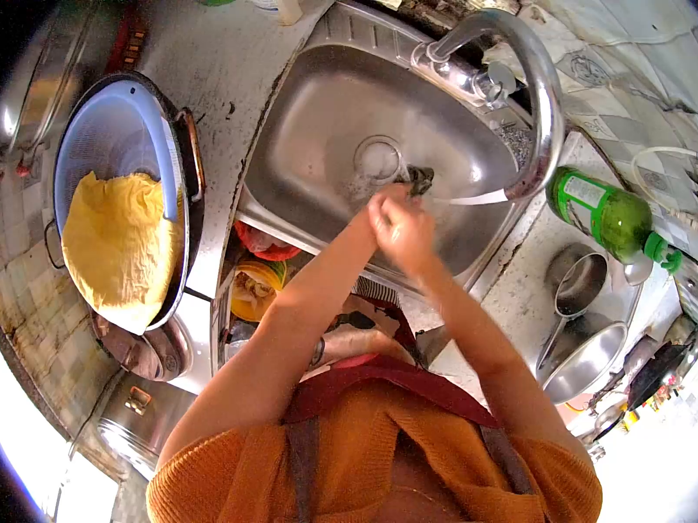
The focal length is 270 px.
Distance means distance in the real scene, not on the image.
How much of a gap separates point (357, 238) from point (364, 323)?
0.209m

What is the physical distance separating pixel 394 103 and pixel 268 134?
26.0 centimetres

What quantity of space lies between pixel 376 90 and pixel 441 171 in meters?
0.220

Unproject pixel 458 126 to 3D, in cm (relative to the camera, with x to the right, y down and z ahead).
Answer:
(22.0, -28.2, 47.4)

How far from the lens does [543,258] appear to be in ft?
1.376

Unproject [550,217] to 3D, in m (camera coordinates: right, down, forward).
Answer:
(0.364, -0.083, 0.383)

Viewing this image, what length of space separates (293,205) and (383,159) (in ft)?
0.729

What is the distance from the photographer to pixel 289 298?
1.110 feet

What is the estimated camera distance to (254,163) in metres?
0.528

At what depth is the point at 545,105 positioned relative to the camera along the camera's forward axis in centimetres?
11.1

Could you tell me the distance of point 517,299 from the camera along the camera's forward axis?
0.465m

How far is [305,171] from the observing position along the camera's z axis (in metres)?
0.548

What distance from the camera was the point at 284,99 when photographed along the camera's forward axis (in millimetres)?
440

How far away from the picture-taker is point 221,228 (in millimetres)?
417

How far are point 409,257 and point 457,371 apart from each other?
12.91 inches

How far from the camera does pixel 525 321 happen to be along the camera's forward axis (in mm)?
495

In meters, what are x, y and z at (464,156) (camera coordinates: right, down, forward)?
(0.246, -0.231, 0.513)
